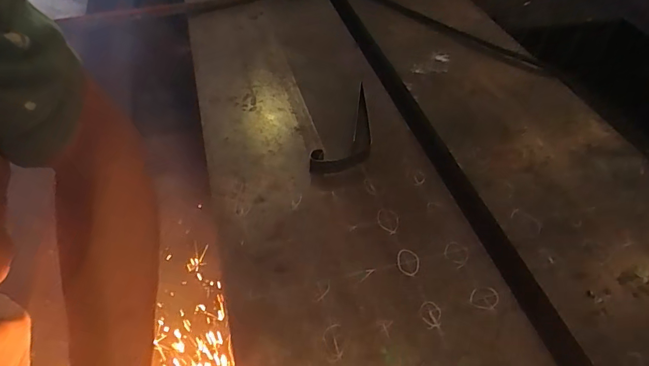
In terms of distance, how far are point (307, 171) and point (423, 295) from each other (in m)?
0.280

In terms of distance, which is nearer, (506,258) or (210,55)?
(506,258)

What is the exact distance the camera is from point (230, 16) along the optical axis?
1070mm

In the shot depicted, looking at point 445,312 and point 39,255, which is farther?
point 445,312

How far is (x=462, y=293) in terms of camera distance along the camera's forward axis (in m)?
0.586

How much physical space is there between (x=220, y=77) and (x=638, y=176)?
862 mm

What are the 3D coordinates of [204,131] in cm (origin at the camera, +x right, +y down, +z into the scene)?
(-22.8, -9.7, 77.7)

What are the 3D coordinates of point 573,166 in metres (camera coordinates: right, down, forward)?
(0.483, -0.033, 0.798)

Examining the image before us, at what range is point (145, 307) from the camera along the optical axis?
28.6cm

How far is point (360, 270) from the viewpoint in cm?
60.6

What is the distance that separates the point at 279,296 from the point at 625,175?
2.304 ft

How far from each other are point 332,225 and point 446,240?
0.182 meters

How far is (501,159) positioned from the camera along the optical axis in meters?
0.779

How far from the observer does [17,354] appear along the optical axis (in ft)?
0.944

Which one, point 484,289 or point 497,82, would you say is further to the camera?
point 497,82

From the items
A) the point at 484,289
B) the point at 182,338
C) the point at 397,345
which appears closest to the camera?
the point at 397,345

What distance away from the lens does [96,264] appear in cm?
27.8

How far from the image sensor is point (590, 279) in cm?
61.3

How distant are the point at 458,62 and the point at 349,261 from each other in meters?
0.655

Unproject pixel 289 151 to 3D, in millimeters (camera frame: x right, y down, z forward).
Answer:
(-65, -59, 764)

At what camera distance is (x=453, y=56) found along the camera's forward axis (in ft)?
3.364

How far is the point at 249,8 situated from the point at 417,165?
0.712 metres

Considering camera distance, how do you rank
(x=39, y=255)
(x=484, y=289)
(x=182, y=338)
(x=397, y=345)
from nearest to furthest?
(x=39, y=255), (x=397, y=345), (x=484, y=289), (x=182, y=338)
